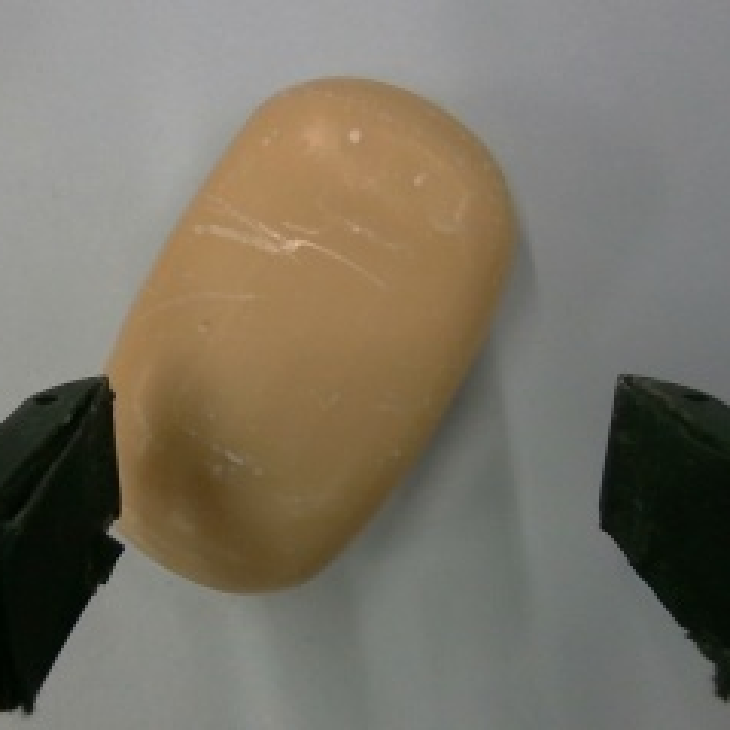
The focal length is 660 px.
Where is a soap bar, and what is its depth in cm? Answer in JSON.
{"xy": [308, 320], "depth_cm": 11.5}
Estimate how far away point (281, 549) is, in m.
0.116
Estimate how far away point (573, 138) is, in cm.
13.3
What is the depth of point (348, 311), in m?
0.114
